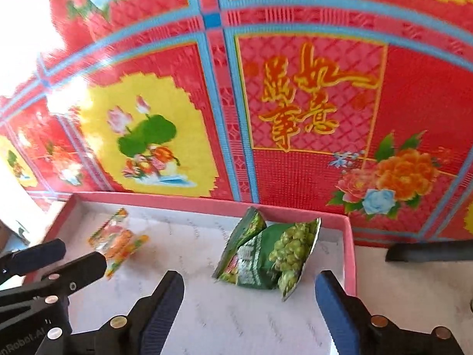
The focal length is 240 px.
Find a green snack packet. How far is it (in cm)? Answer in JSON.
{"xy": [251, 223], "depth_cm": 16.4}
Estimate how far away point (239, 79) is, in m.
0.100
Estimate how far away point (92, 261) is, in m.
0.128
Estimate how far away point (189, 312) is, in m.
0.155
